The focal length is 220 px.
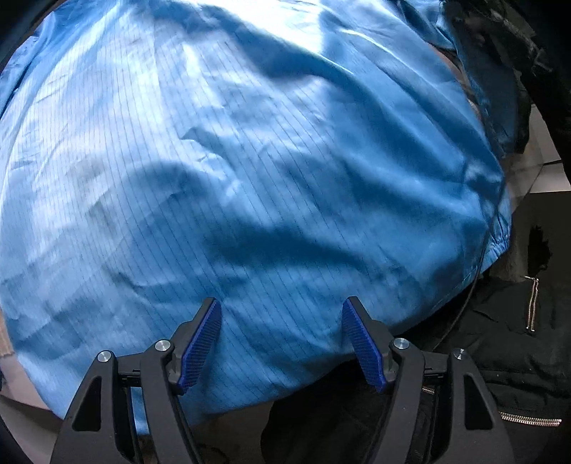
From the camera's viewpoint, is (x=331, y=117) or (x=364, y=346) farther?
(x=331, y=117)

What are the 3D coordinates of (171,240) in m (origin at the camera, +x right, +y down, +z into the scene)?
(-0.059, 0.000, 0.106)

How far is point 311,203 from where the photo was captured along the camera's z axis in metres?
0.114

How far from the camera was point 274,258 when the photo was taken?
0.115 meters

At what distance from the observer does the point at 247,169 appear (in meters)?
0.110

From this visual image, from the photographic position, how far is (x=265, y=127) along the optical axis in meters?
0.113

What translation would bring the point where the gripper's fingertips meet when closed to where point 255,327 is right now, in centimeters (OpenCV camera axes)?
(-1.5, 1.2, -1.9)

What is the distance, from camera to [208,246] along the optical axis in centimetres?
10.9

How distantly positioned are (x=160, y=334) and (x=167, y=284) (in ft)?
0.097

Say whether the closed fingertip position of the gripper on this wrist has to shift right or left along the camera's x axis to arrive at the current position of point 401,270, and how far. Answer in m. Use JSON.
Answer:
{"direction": "right", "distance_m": 0.073}

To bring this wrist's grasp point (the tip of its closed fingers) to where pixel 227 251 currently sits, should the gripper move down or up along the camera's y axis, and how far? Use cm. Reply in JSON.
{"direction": "up", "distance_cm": 2.9}

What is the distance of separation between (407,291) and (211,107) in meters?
0.169

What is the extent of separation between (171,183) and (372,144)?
12.2 cm

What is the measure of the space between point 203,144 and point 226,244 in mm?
58

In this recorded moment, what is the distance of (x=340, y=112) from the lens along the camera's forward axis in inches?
4.72

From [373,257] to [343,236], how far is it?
0.075 feet

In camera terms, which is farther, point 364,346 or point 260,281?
point 260,281

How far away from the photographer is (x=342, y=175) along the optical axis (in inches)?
4.59

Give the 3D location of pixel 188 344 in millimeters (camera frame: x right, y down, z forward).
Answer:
(-35, 38, 68)

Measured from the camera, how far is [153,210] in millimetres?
103

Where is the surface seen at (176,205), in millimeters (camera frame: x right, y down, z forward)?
(-57, -18, 105)

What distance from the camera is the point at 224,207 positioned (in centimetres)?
10.6

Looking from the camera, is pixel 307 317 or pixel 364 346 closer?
pixel 364 346

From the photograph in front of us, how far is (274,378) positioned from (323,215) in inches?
4.04

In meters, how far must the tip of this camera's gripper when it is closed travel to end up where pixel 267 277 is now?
0.024
